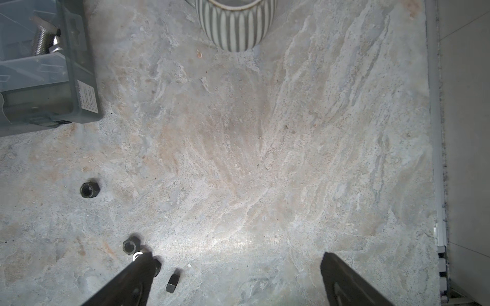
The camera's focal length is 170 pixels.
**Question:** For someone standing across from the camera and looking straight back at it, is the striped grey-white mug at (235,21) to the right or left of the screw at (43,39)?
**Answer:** left

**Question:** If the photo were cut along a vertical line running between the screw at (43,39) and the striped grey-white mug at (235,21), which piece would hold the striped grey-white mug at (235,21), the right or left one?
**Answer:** right

